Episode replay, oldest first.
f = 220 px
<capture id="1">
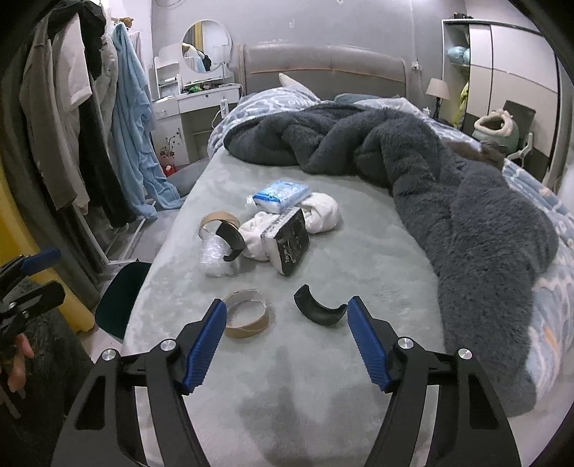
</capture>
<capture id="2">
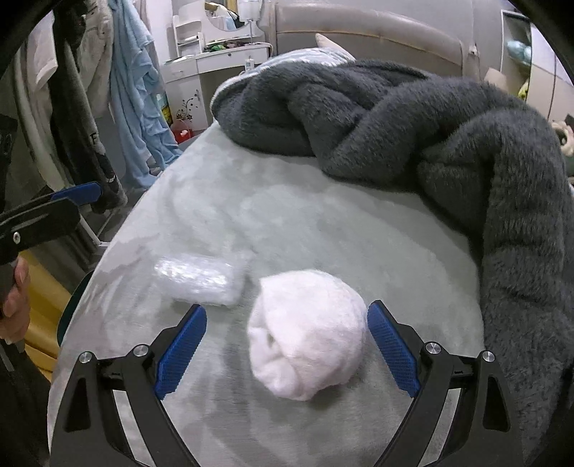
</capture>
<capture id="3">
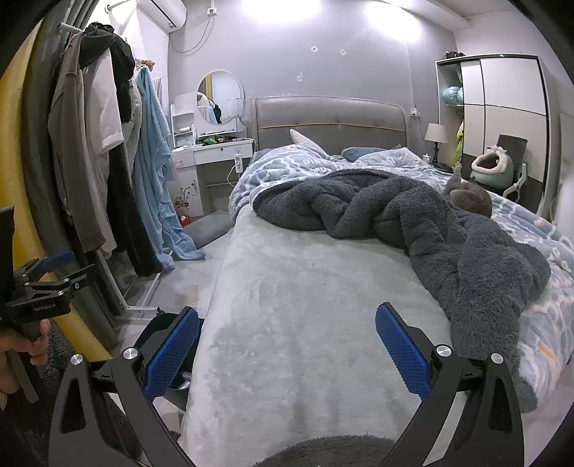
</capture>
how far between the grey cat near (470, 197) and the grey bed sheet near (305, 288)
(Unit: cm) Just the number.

69.2

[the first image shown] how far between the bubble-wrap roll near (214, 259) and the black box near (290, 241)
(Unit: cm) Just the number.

8.9

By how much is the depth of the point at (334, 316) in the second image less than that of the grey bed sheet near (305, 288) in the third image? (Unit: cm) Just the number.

29.1

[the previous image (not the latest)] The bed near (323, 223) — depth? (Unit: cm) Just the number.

20.1

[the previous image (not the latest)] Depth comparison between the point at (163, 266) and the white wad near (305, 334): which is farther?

point at (163, 266)

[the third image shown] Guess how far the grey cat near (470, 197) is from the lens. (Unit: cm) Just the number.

57.3

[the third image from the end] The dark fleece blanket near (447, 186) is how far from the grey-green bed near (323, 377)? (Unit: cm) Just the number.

33.8

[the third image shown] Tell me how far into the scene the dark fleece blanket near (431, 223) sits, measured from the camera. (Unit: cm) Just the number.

38.3

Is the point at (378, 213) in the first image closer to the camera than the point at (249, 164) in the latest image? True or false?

true

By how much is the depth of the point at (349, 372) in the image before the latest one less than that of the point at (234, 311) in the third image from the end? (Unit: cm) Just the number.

12.1

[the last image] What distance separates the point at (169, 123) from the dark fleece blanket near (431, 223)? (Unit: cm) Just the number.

208.0

